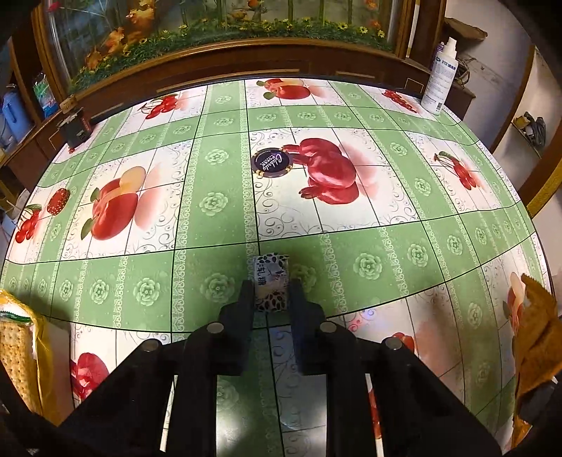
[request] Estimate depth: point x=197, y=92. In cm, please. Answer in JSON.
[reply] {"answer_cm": 27.9}
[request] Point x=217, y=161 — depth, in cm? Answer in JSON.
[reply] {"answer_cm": 19.3}
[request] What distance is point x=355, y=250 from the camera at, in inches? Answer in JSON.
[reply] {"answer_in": 5.7}
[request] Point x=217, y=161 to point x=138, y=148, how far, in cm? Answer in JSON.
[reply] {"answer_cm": 11.9}
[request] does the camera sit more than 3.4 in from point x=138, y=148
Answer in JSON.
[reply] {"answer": true}
